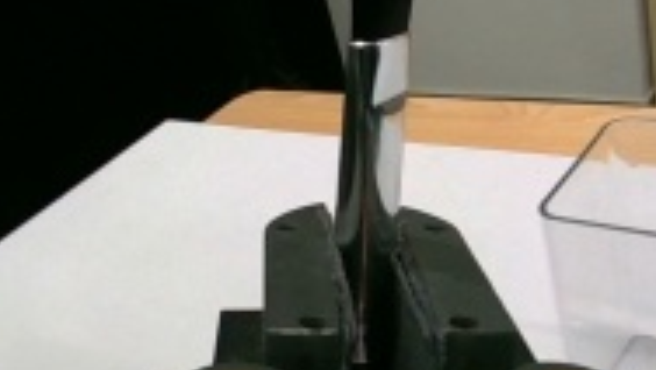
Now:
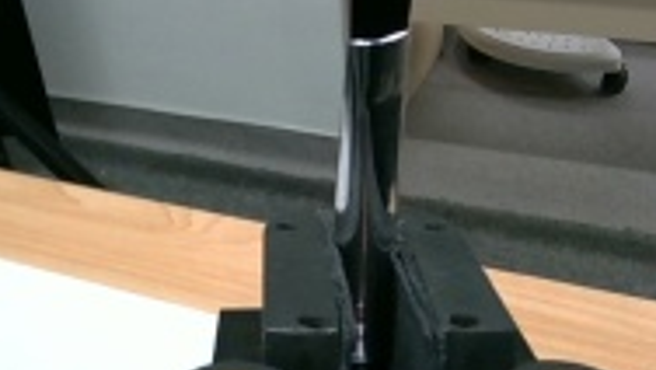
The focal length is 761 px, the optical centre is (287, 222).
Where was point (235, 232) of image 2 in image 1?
[568, 113]
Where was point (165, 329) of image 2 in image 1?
[522, 170]
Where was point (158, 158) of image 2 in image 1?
hidden
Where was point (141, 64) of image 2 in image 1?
[428, 50]
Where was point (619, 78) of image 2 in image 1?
out of view
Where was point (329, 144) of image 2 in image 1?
hidden
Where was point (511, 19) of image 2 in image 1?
out of view
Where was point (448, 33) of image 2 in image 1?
out of view
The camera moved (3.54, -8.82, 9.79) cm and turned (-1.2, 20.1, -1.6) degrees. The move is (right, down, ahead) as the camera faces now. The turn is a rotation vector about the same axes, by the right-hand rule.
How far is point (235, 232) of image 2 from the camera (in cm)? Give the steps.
Same point in image 1: (568, 113)
Lens distortion: small
Without the rotation = (568, 113) rotated by (1.2, -20.1, 1.6) degrees = (293, 108)
Disparity in y = 108 − 232 = -124 px
Pixels from centre = 108 − 222 = -114 px
Depth = (focal length × move down − pixels from centre × move ahead) / disparity = (761 × (-8.82) − (-114) × 9.79) / (-124) = (-6712.02 − (-1116.06)) / (-124) = -5595.96 / (-124) = 45.1 cm
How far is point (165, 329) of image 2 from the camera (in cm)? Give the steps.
Same point in image 1: (522, 170)
Lens distortion: small
Without the rotation = (522, 170) rotated by (1.2, -20.1, 1.6) degrees = (250, 159)
Disparity in y = 159 − 329 = -170 px
Pixels from centre = 159 − 222 = -63 px
Depth = (focal length × move down − pixels from centre × move ahead) / disparity = (761 × (-8.82) − (-63) × 9.79) / (-170) = (-6712.02 − (-616.77)) / (-170) = -6095.25 / (-170) = 35.9 cm
